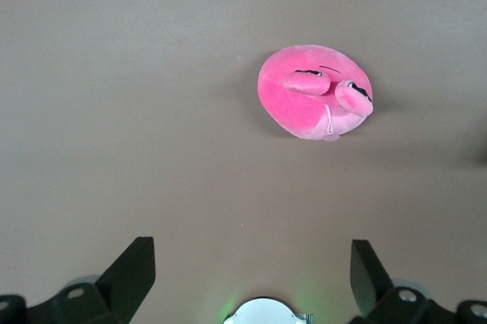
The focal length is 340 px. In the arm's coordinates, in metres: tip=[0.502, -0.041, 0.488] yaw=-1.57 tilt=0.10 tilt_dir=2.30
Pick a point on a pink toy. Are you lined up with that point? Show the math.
Pink toy: pixel (315, 90)
Going straight down, the gripper lands at: (287, 128)
Gap right in the image ≈ 0.043 m
Gap up in the image ≈ 0.076 m
Image right, in the arm's axes = (cos(yaw), sin(yaw)) = (cos(-1.57), sin(-1.57)) = (0.001, -1.000)
Image up, in the arm's axes = (-sin(yaw), cos(yaw)) = (1.000, 0.001)
Move = gap right · image right + gap up · image up = 0.043 · (0.001, -1.000) + 0.076 · (1.000, 0.001) = (0.076, -0.043) m
Target = tip + move = (0.502, -0.041) + (0.076, -0.043) = (0.578, -0.084) m
Length of the move = √(0.076² + (-0.043)²) = 0.087 m
Lined up (within 0.02 m)? 0.087 ≥ 0.02, so no
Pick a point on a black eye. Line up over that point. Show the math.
Black eye: pixel (352, 85)
Going straight down, the gripper lands at: (287, 128)
Gap right in the image ≈ 0.096 m
Gap up in the image ≈ 0.080 m
Image right, in the arm's axes = (cos(yaw), sin(yaw)) = (cos(-1.57), sin(-1.57)) = (0.001, -1.000)
Image up, in the arm's axes = (-sin(yaw), cos(yaw)) = (1.000, 0.001)
Move = gap right · image right + gap up · image up = 0.096 · (0.001, -1.000) + 0.080 · (1.000, 0.001) = (0.080, -0.096) m
Target = tip + move = (0.502, -0.041) + (0.080, -0.096) = (0.582, -0.137) m
Length of the move = √(0.080² + (-0.096)²) = 0.125 m
Lined up already (within 0.02 m)? 0.125 ≥ 0.02, so no
